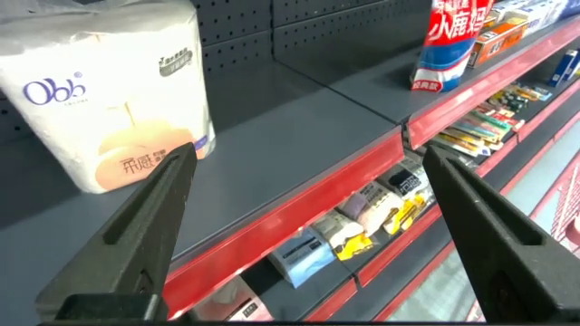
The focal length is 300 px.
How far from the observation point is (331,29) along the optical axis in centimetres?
65.0

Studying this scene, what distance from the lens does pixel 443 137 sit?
1016 mm

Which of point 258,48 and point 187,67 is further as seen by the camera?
point 258,48

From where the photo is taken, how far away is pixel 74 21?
246mm

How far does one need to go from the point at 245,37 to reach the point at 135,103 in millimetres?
311

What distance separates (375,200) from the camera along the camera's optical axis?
760mm

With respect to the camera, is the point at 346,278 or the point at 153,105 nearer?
the point at 153,105

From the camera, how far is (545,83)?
1.312 m

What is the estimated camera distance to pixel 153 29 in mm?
253

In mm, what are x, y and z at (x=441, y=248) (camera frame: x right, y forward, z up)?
(602, 1171, -324)

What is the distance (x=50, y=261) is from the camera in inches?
10.66

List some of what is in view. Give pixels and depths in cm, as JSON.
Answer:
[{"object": "white tissue pack", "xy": [108, 91], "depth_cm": 26.3}, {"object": "dark shelf", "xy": [299, 136], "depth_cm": 39.5}]

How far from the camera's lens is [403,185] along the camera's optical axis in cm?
77.2

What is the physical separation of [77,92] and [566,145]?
2322 millimetres

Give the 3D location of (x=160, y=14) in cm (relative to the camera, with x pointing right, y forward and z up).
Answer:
(-11.4, 26.3, 13.6)

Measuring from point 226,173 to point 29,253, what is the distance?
198mm

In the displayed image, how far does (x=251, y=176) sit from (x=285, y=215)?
6.0 centimetres
